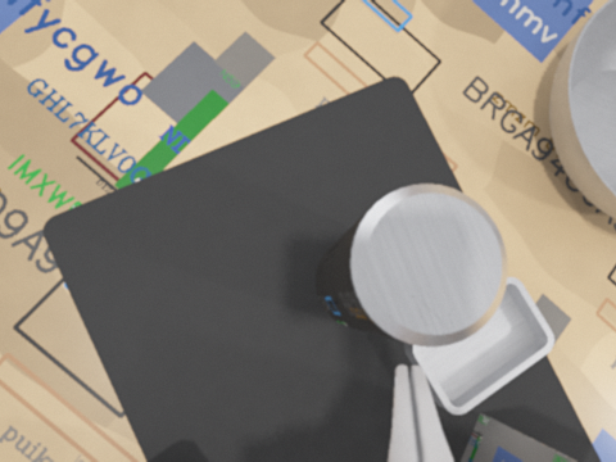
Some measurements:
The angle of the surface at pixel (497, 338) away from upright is 90 degrees.
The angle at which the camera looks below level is 81 degrees.
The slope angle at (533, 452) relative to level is 90 degrees.
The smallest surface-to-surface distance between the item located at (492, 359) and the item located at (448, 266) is 0.6 inches.
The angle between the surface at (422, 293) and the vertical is 90 degrees.
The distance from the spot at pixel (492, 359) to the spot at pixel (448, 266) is 6.1 inches.
